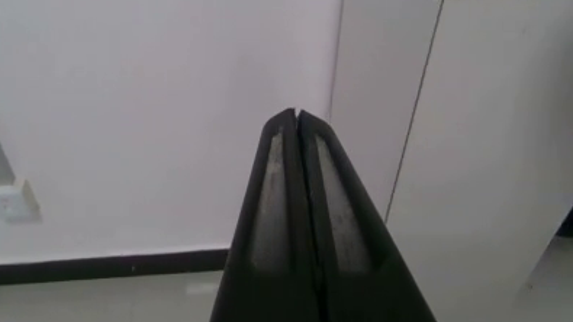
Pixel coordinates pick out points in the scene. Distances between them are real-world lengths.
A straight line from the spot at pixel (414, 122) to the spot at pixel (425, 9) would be 100 mm long.
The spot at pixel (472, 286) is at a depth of 668 mm.
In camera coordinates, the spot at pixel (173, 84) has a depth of 679 mm.
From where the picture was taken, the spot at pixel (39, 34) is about 597 mm away.
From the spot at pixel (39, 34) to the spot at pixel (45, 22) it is 20 mm.
